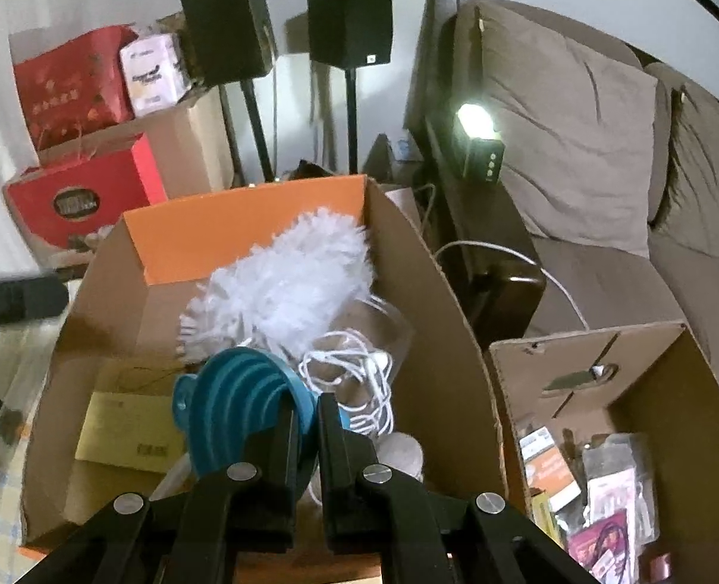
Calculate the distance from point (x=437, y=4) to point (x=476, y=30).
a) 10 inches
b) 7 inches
b
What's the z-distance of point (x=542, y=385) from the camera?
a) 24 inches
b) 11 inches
b
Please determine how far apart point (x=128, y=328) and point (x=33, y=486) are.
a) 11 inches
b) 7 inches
b
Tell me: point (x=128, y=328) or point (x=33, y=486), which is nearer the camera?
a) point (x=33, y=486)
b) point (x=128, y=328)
a
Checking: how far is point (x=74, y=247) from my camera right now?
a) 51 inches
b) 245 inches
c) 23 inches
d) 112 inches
c
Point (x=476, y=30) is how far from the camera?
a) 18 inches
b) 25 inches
b
